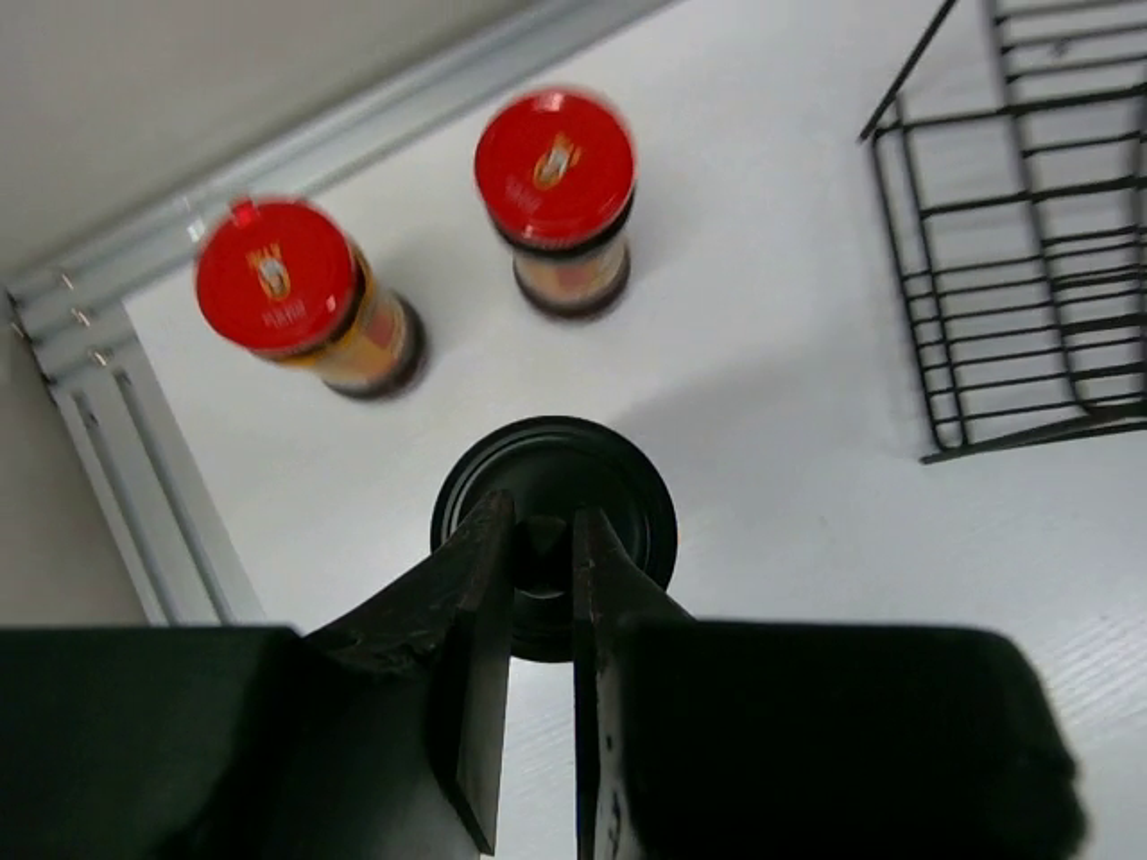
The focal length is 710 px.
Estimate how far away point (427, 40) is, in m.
0.449
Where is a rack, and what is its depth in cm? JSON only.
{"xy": [1009, 192], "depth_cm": 40.8}
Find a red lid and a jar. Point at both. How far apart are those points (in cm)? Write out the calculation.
Red lid: at (556, 169), depth ≈ 28.3 cm
Jar: at (284, 285), depth ≈ 28.2 cm
Gap across the image ≈ 11.9 cm
Depth gap = 28.3 - 28.2 = 0.1 cm
Straight-line distance = sqrt(gap across the image^2 + depth gap^2) = sqrt(11.9^2 + 0.1^2) = 11.9 cm
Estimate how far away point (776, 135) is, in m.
0.421
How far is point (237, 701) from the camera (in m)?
0.034
